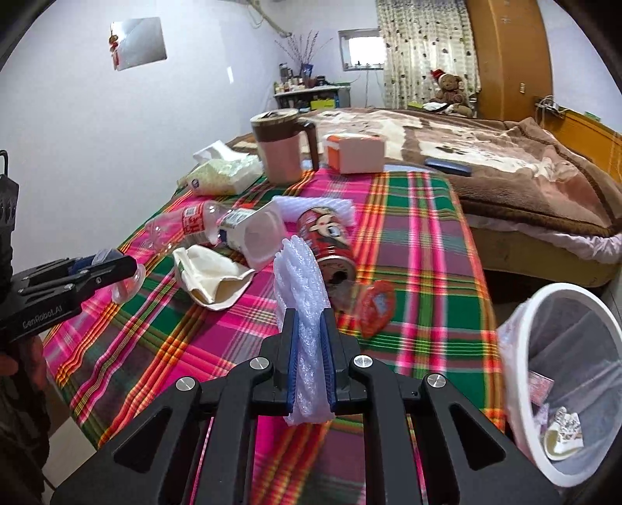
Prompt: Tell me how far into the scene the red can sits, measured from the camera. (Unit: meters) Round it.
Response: about 0.20 metres

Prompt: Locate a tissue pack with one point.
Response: (222, 173)

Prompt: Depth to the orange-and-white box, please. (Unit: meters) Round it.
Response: about 0.39 metres

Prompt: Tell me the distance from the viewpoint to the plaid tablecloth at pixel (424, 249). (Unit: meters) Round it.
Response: about 0.24 metres

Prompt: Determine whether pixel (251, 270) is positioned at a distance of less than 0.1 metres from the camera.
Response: nope

